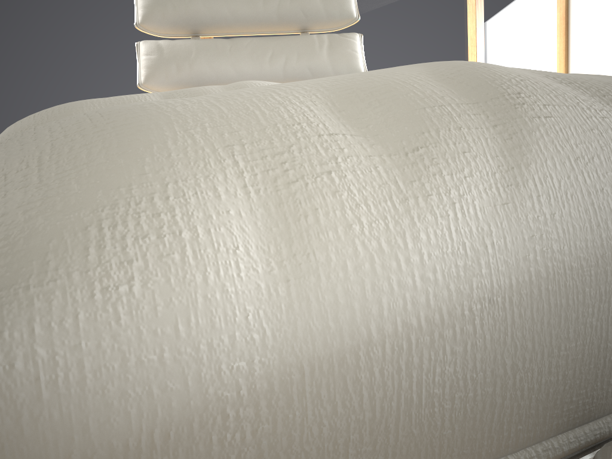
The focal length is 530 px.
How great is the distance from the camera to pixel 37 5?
2038mm

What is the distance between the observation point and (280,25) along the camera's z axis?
1.36 m

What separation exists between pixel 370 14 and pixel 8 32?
70.4 inches

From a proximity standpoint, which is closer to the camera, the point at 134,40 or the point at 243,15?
the point at 243,15

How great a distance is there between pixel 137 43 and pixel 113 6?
1.07m

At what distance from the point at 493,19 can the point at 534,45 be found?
467mm

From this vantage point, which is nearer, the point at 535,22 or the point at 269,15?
the point at 269,15

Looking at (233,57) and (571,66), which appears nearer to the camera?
(233,57)

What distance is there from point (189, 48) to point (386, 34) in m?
1.98

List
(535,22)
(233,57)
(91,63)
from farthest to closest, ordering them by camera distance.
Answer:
(535,22) → (91,63) → (233,57)

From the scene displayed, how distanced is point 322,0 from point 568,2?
3.29 m

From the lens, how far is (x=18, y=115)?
2031 millimetres

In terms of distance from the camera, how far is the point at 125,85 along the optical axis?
7.34ft

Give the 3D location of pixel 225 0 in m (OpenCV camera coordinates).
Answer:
(-0.20, -0.52, 1.30)

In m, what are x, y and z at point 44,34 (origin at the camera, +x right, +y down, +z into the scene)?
(-1.02, -0.69, 2.06)

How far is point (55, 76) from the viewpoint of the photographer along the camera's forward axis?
2.09 metres

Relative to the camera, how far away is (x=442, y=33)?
322 cm

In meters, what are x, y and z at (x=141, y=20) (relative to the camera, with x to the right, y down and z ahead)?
(-0.40, -0.47, 1.29)

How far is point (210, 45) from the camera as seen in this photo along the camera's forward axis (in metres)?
1.27

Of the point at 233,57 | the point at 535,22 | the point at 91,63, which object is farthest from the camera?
the point at 535,22

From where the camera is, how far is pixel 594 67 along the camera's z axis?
12.8 feet

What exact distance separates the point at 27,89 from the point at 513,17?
119 inches

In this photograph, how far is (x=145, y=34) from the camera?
227cm
